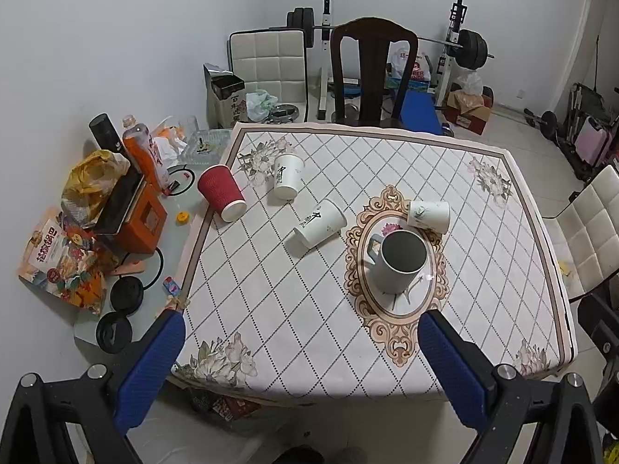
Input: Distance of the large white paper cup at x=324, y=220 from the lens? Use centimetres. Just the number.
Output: 53
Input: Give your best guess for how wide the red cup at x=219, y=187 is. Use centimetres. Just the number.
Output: 7
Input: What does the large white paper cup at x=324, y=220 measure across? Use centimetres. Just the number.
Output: 6
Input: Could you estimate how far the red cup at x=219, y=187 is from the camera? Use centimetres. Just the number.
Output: 57
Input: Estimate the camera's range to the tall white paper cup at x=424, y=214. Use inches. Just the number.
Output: 21
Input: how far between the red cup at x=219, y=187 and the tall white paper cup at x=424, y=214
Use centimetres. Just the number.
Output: 43
